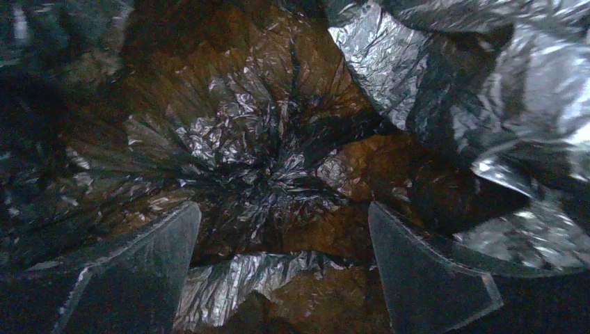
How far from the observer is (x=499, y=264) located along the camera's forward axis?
72 millimetres

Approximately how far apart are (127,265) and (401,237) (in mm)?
86

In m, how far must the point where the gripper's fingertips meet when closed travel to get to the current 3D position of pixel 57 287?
0.098

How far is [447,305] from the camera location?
73 mm

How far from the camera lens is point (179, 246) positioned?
0.399 feet

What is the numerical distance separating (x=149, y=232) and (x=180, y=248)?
26 millimetres

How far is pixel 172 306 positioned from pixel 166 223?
0.108 ft

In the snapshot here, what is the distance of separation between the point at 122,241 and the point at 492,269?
10.1 cm

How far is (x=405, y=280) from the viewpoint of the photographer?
0.100 meters

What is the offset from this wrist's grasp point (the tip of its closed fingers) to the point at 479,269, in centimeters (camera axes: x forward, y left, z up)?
(-8.5, -4.6, -0.2)

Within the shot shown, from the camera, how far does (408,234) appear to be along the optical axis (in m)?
0.098

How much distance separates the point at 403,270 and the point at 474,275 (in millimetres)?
42

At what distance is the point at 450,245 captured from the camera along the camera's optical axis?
3.56 inches

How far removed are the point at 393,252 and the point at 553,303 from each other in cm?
6.6

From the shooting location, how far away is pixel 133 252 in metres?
0.088

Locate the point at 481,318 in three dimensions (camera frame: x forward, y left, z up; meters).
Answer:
(0.061, -0.038, -0.030)

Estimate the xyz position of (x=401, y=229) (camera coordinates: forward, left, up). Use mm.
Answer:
(104, -36, -21)

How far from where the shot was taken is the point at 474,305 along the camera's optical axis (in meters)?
0.062

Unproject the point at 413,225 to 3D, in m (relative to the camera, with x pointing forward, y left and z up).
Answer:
(0.109, -0.042, -0.020)

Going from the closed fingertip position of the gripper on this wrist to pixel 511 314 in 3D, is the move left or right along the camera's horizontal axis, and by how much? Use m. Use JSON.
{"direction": "right", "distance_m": 0.047}

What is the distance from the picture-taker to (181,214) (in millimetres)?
125
